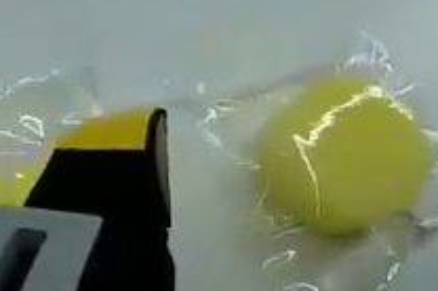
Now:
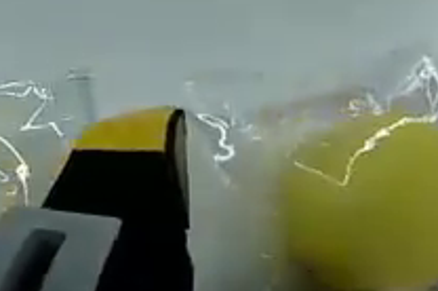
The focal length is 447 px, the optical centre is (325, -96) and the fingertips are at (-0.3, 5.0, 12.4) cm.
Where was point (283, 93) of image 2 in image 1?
[257, 74]
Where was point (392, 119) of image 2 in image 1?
[355, 87]
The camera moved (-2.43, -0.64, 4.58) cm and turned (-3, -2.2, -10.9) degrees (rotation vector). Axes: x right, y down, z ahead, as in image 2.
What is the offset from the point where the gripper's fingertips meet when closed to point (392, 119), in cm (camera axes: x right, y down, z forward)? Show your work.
In image 1: (355, 87)
Lens distortion: too large to triangulate
Depth ≈ 16.3 cm
Right of the camera ≈ 2.7 cm
Down from the camera ≈ 8.6 cm
Offset = (right, down, depth) - fingertips = (2.7, 8.6, 16.3) - (-0.3, 5.0, 12.4) = (3.0, 3.6, 3.9) cm
Between the fingers? no
